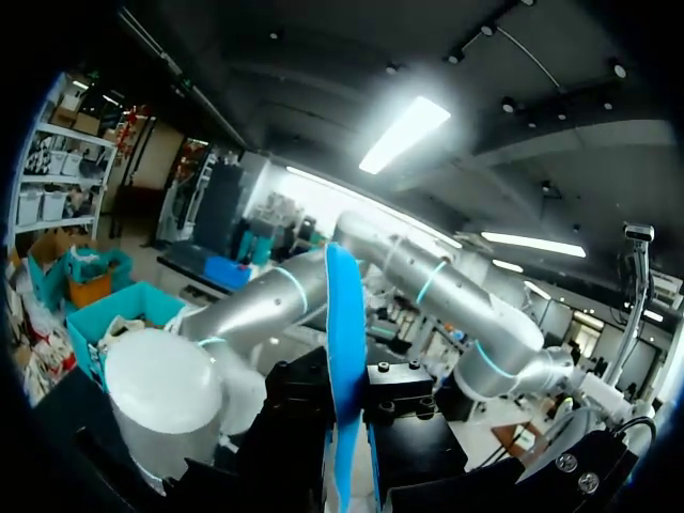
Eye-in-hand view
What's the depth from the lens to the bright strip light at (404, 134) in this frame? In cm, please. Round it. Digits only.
179

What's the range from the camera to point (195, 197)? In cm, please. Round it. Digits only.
360

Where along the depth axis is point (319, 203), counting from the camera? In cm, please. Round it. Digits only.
486

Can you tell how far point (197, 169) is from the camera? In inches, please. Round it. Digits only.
135

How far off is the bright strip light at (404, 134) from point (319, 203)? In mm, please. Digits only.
3287

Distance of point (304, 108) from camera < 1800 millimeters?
no

